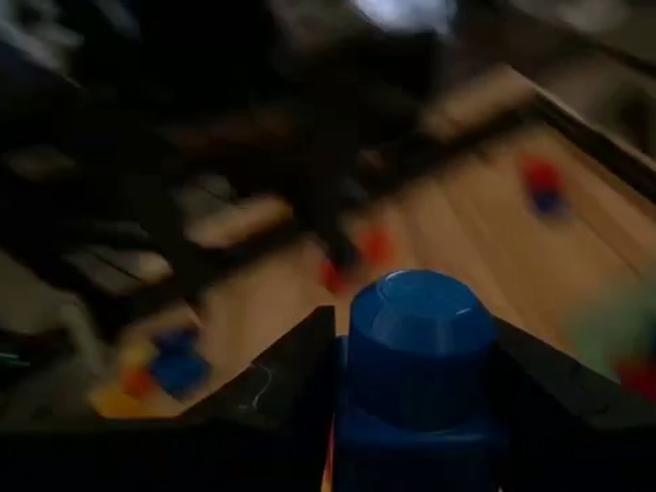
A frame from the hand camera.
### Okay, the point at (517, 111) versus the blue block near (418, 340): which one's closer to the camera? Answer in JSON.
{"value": "blue block near (418, 340)"}

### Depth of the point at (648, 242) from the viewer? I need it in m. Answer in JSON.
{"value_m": 0.407}

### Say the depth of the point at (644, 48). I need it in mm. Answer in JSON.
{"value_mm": 2082}

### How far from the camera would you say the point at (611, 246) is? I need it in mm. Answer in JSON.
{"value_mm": 424}

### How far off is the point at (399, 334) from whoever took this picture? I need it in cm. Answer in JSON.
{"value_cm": 7.2}

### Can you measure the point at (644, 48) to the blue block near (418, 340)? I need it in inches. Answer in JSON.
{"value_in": 107.7}

